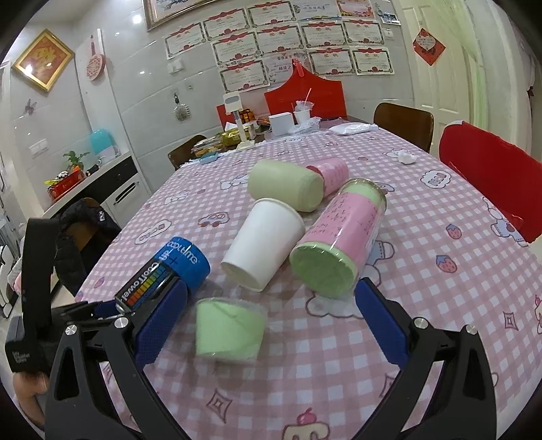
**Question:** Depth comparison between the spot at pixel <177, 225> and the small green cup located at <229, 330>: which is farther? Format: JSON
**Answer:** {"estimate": "spot at pixel <177, 225>"}

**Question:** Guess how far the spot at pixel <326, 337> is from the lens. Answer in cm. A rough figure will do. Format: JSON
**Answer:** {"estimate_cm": 16}

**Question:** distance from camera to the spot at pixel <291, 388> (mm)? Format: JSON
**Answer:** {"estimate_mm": 127}

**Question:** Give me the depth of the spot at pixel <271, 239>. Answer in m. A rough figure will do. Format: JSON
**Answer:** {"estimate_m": 0.21}

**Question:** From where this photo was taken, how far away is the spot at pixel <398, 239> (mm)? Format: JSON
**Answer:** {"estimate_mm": 228}

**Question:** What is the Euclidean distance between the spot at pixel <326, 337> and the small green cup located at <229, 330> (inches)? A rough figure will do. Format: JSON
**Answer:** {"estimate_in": 3}

